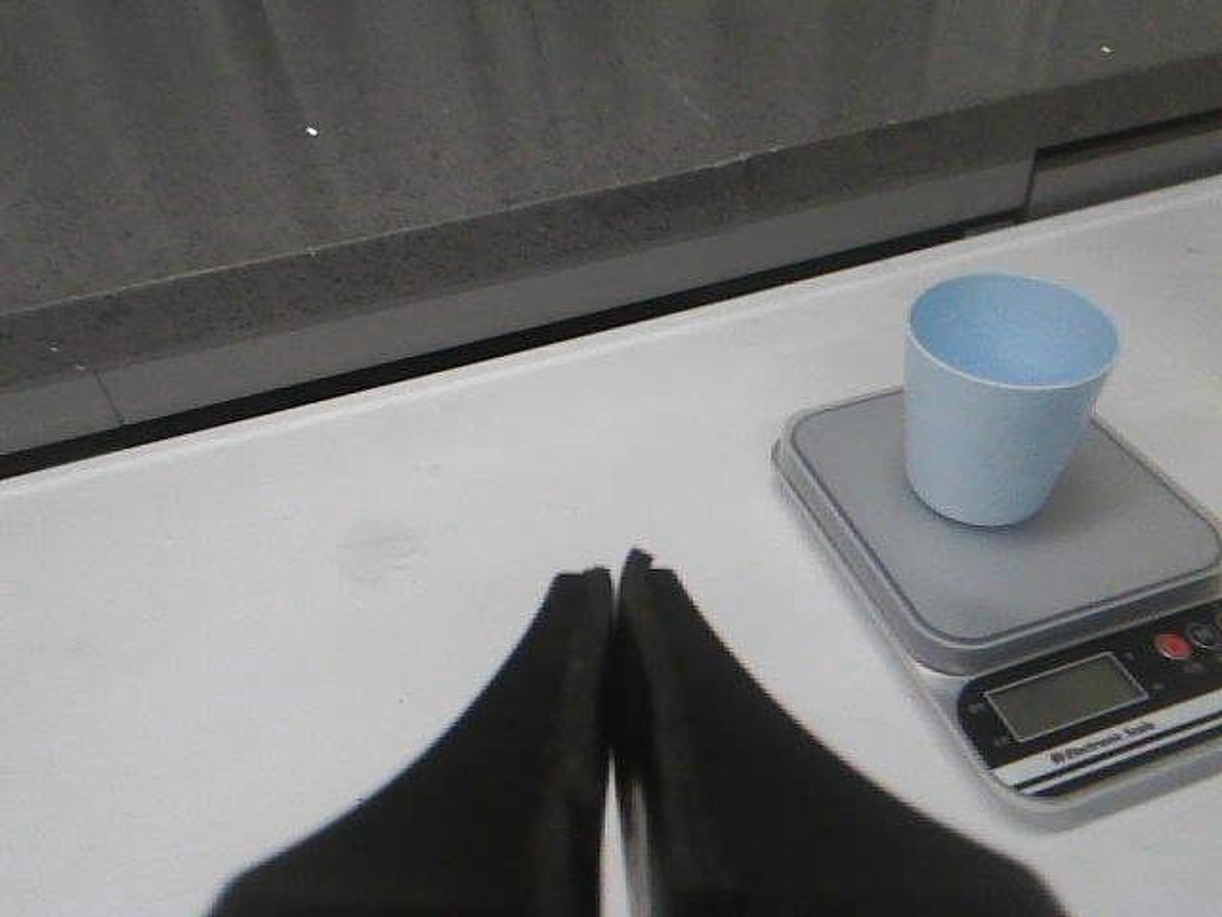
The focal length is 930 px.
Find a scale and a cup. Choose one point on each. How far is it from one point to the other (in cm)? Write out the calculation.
Scale: pixel (1058, 635), depth ~ 36.0 cm
Cup: pixel (1007, 354), depth ~ 39.4 cm
Offset in the image plane ~ 11.0 cm
Depth offset = 39.4 - 36.0 = 3.4 cm
Straight-line distance = sqrt(offset in the image plane**2 + depth offset**2) = sqrt(11.0**2 + 3.4**2) = 11.5 cm
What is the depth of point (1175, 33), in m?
0.646
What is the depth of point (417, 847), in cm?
6.2
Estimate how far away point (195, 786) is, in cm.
36.4
